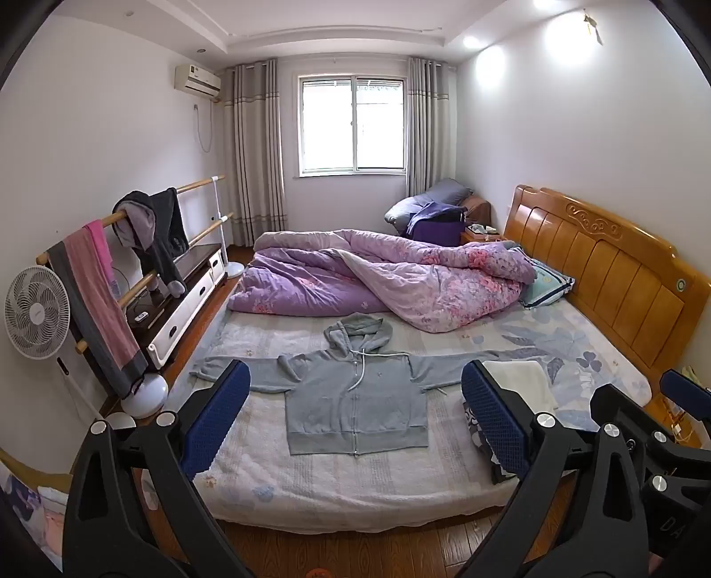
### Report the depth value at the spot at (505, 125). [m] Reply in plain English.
I'd estimate 2.00 m.

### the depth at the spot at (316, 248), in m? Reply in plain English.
Approximately 1.72 m.

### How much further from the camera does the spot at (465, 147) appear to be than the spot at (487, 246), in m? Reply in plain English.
The spot at (465, 147) sits 1.57 m further back.

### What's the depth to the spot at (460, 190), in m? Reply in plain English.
Around 2.79 m.

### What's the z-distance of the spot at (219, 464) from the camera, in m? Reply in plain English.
Looks like 0.60 m.

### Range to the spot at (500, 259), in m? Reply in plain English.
1.27 m.

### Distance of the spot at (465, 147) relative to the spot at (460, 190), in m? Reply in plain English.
Straight line: 0.73 m.

